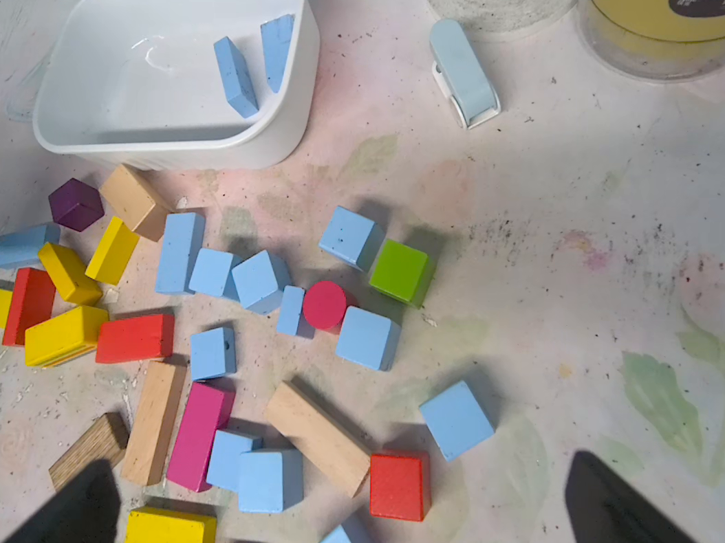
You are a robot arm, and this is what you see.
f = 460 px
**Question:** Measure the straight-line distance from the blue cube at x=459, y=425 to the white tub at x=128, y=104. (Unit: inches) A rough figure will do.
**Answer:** 16 inches

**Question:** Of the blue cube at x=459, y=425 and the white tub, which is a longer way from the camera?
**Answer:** the white tub

